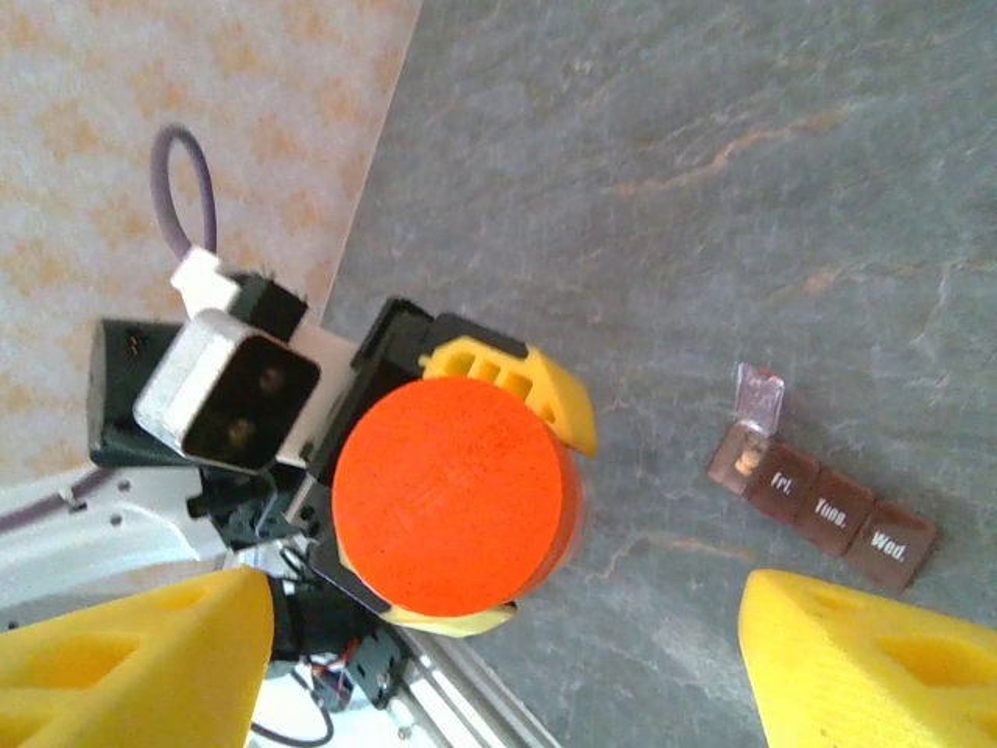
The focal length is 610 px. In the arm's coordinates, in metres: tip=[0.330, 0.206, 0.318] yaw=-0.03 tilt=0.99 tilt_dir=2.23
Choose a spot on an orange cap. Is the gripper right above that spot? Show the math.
Orange cap: pixel (458, 497)
Where the gripper would land: (911, 542)
Offset right in the image ≈ -0.027 m
Offset up in the image ≈ 0.016 m
Image right, in the arm's axes = (cos(yaw), sin(yaw)) = (cos(-0.03), sin(-0.03)) = (1.000, -0.030)
Image up, in the arm's axes = (-sin(yaw), cos(yaw)) = (0.030, 1.000)
Move = offset right × image right + offset up × image up = -0.027 × (1.000, -0.030) + 0.016 × (0.030, 1.000) = (-0.027, 0.017) m
New position = tip + move = (0.330, 0.206) + (-0.027, 0.017) = (0.303, 0.223) m
Length of the move = √((-0.027)² + 0.017²) = 0.032 m
Lined up (within 0.02 m)? 0.032 ≥ 0.02, so no
